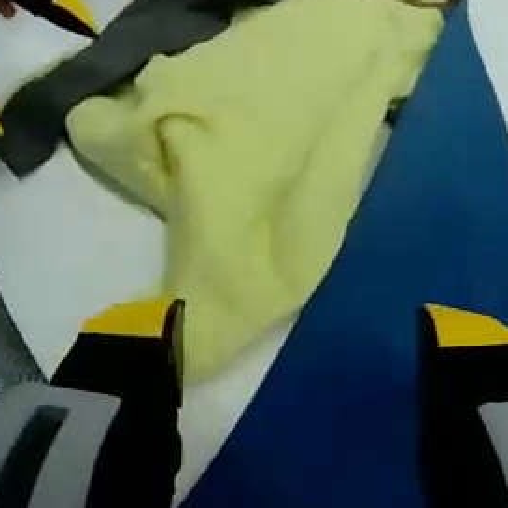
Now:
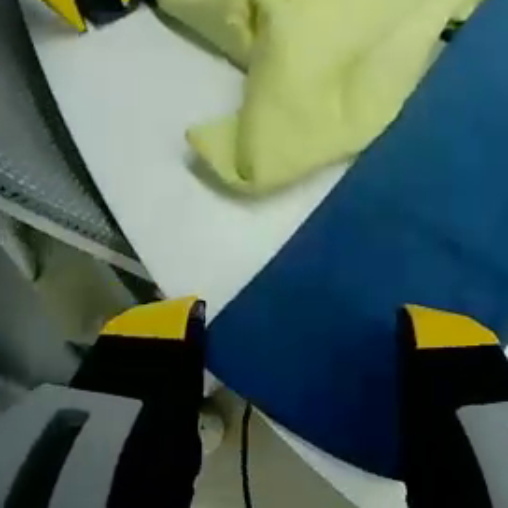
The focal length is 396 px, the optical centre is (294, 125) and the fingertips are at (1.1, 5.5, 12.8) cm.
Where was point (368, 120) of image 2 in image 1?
[305, 270]
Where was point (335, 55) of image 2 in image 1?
[263, 183]
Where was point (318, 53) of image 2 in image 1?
[242, 186]
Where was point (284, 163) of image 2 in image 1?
[210, 351]
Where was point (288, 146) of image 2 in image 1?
[211, 329]
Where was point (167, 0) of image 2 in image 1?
[81, 141]
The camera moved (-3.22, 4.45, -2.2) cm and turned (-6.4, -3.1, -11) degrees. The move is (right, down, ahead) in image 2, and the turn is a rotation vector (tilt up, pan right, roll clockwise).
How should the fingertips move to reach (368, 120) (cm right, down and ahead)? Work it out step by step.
Same point in image 1: (305, 270)
Lens distortion: small
Without the rotation = (305, 270) rotated by (6.4, 3.1, 11) degrees = (303, 223)
Shift in y = 223 - 120 = 103 px
Pixels from centre = 223 - 125 = 98 px
Depth = (focal length * move down - pixels from centre * move ahead) / shift = (396 * 4.45 - 98 * (-2.2)) / 103 = (1762.2 - (-215.6)) / 103 = 1977.8 / 103 = 19.2 cm
Right of the camera = (x - centre x) * depth / focal length = (368 - 294) * 19.2 / 396 = 3.6 cm
Down from the camera = (y - centre y) * depth / focal length = (120 - 125) * 19.2 / 396 = -0.2 cm
From the fingertips = (right, down, depth) - fingertips = (3.6, -0.2, 19.2) - (1.1, 5.5, 12.8) = (2.5, -5.7, 6.4) cm
Between the fingers? no
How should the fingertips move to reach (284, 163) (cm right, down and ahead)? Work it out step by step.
Same point in image 1: (210, 351)
Lens distortion: too large to triangulate
Depth ≈ 16.4 cm
Right of the camera = (x - centre x) * depth / focal length = (284 - 294) * 16.4 / 396 = -0.4 cm
Down from the camera = (y - centre y) * depth / focal length = (163 - 125) * 16.4 / 396 = 1.6 cm
From the fingertips = (right, down, depth) - fingertips = (-0.4, 1.6, 16.4) - (1.1, 5.5, 12.8) = (-1.5, -3.9, 3.6) cm
Between the fingers? no
